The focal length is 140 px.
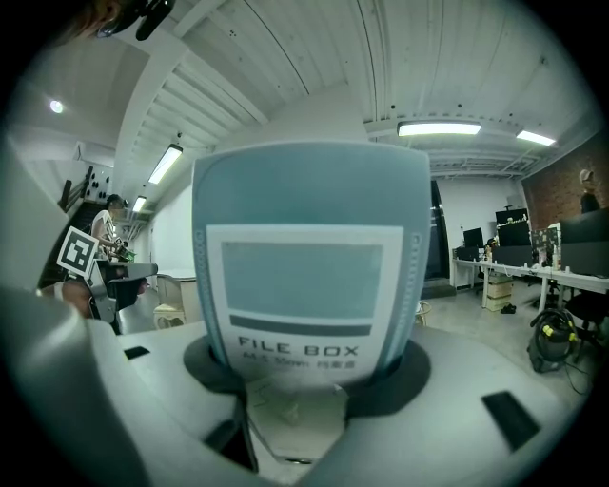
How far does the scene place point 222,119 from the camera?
1283 millimetres

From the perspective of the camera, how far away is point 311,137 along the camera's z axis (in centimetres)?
108.0

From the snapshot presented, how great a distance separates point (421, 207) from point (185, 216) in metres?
2.70

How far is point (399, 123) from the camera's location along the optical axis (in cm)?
109.9

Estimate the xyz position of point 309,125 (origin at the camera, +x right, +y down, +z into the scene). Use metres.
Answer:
(0.050, -1.066, 1.093)

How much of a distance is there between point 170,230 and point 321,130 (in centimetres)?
296.1

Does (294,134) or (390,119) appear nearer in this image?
(294,134)

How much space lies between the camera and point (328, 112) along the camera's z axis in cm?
102.5

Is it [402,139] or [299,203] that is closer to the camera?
[299,203]

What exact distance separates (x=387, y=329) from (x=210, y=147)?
2578 millimetres

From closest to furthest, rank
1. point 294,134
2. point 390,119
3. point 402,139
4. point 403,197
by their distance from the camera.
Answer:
1. point 403,197
2. point 294,134
3. point 390,119
4. point 402,139

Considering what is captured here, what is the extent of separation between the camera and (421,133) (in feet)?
3.70

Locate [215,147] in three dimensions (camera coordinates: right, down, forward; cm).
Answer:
(-127.7, -135.9, 165.4)

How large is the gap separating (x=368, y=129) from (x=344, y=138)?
0.96 meters

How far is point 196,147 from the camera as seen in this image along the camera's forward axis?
62.47 inches

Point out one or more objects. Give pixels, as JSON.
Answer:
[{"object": "ribbed ceiling", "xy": [314, 57]}, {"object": "brick wall", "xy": [562, 190]}]

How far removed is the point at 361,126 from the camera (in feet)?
3.01

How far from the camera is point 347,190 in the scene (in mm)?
41
